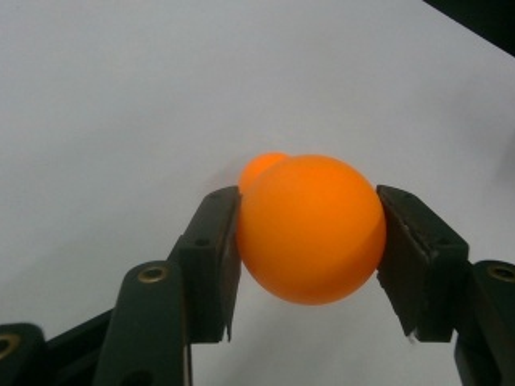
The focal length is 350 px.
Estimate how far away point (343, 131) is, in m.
0.267
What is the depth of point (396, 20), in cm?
39.2
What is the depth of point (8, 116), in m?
0.200
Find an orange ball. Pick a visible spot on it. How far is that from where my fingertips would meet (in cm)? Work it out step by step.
Where the fingertips would meet: at (303, 216), depth ≈ 11.4 cm
Orange ball: at (313, 229), depth ≈ 7.3 cm
Ahead = object depth − fingertip depth = 7.3 − 11.4 = -4.1 cm
Right of the fingertips ≈ -0.1 cm
Down from the fingertips ≈ 0.0 cm
Straight-line distance = √(ahead² + right² + down²) = √((-4.1)² + (-0.1)² + 0.0²) = 4.1 cm
